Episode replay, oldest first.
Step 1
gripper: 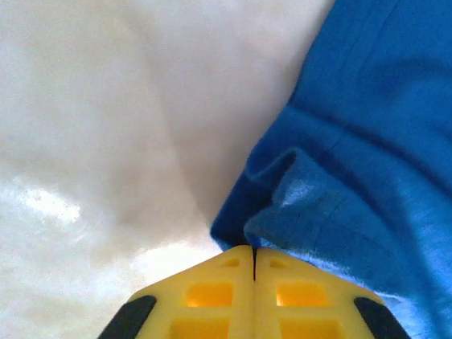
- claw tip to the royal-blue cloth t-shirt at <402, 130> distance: 69 millimeters.
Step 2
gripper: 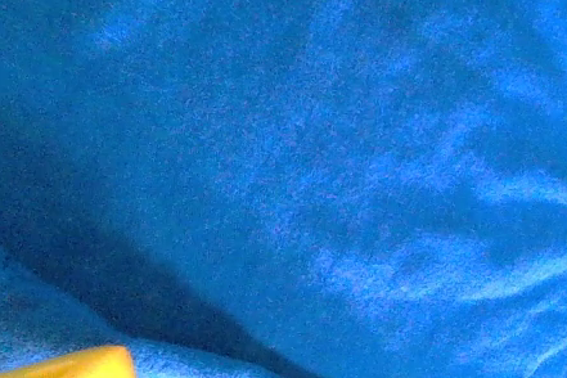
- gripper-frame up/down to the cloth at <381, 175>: Up: 14 millimeters.
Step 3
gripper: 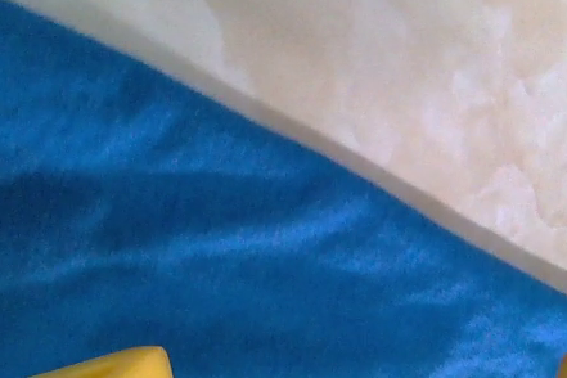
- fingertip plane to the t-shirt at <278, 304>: 36 millimeters.
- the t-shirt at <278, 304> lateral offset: Left: 22 millimeters.
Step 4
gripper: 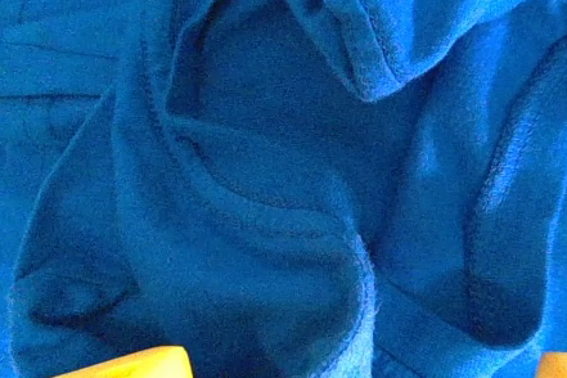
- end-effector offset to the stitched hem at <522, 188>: Right: 42 millimeters, then up: 14 millimeters, then forward: 52 millimeters.
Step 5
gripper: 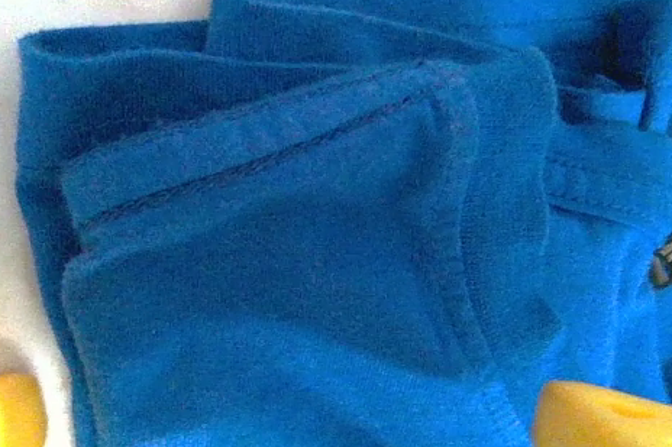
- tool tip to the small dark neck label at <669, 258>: 108 millimeters.
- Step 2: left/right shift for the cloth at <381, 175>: Right: 5 millimeters.
